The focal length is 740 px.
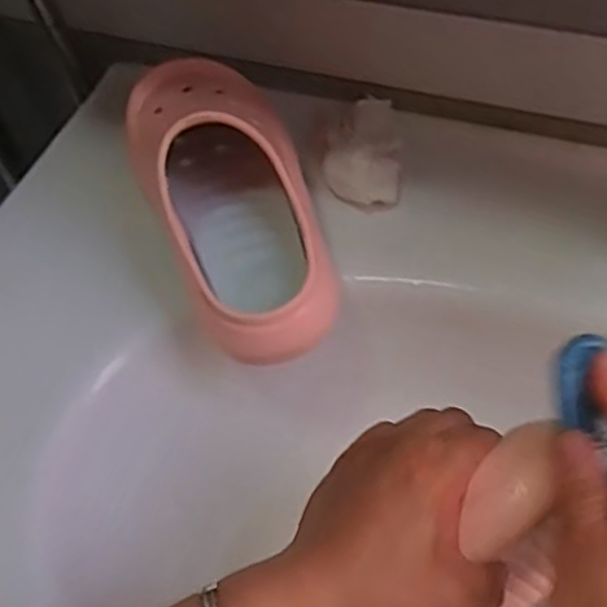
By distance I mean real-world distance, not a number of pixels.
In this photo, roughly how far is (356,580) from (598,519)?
0.316 feet

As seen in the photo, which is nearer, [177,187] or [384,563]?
[384,563]

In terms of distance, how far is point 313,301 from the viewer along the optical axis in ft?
1.311

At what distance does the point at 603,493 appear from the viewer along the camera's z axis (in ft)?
0.887

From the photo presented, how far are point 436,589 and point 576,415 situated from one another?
92 millimetres

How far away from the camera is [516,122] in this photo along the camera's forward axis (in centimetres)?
50.3

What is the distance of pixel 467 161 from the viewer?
19.15 inches

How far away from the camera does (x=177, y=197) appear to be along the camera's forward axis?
45.8 cm

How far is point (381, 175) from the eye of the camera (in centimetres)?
46.8

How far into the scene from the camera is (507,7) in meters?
0.415

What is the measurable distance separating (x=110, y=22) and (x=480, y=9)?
285 millimetres

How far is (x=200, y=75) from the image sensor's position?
1.568 ft

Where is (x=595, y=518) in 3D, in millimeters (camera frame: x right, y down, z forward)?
(111, 81, 264)

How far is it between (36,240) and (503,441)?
0.366 meters

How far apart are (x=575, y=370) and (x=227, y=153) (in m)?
0.277

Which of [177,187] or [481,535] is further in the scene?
[177,187]

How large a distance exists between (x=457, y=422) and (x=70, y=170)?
0.355 m

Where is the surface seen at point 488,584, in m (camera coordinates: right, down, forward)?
(0.078, 0.118, 0.294)

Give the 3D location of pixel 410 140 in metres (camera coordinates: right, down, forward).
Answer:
(0.072, -0.103, 0.491)

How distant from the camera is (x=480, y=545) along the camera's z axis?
0.302 m
